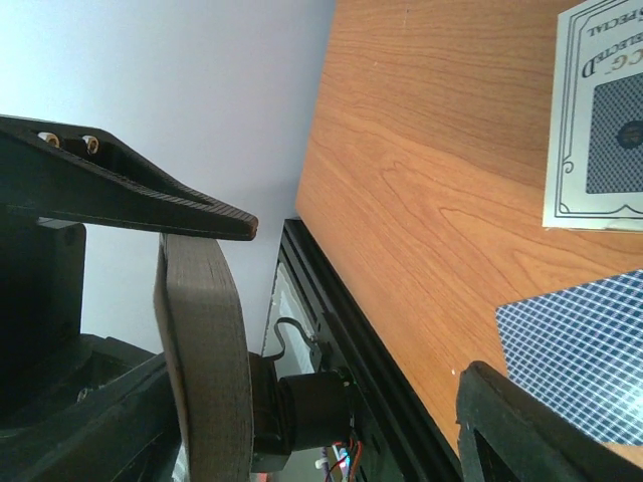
How far is the spot at pixel [129, 112] from me, looking through this camera, in inches? Leave out the unit.
18
What's the as-the-crow-flies distance from the spot at pixel [129, 112] to the spot at pixel [611, 29], in inches? Leave out the unit.
19
What's the distance from my viewpoint to the spot at pixel [598, 245], in inches? Leave out the unit.
6
the camera and the spot at pixel [377, 54] less than 8 inches apart? Write 1 for yes and 0 for no.
0
How far do you reckon the spot at pixel [176, 331] is from the spot at pixel [290, 56], in inches? Leave out the unit.
19
So how far is the spot at pixel [598, 245] from the spot at pixel [377, 54], in inches? Leave out the unit.
10
